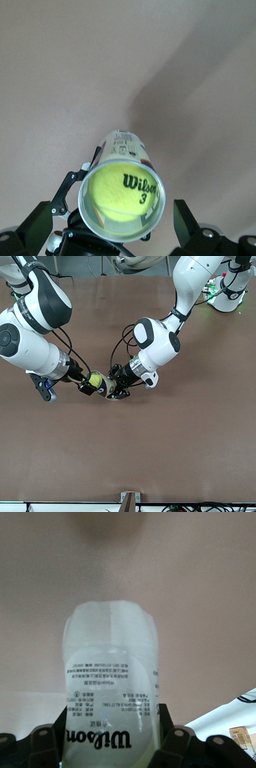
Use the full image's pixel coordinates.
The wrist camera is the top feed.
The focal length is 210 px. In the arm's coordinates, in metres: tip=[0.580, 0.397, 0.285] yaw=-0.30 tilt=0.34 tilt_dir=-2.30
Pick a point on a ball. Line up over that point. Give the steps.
Ball: pixel (120, 195)
Where the gripper would land: (119, 177)
Gap right in the picture: about 0.002 m
Gap up in the picture: about -0.016 m
Picture right, in the arm's axes = (cos(yaw), sin(yaw)) = (cos(-0.30), sin(-0.30)) = (0.955, -0.296)
Picture up, in the arm's axes = (-sin(yaw), cos(yaw)) = (0.296, 0.955)
Move = gap right * picture right + gap up * picture up = 0.002 * (0.955, -0.296) + (-0.016) * (0.296, 0.955) = (-0.003, -0.016) m
New position = tip + move = (0.580, 0.397) + (-0.003, -0.016) = (0.577, 0.381) m
Length of the move = sqrt((-0.003)^2 + (-0.016)^2) = 0.016 m
Lined up before moving (within 0.02 m)? 0.016 < 0.02, so yes
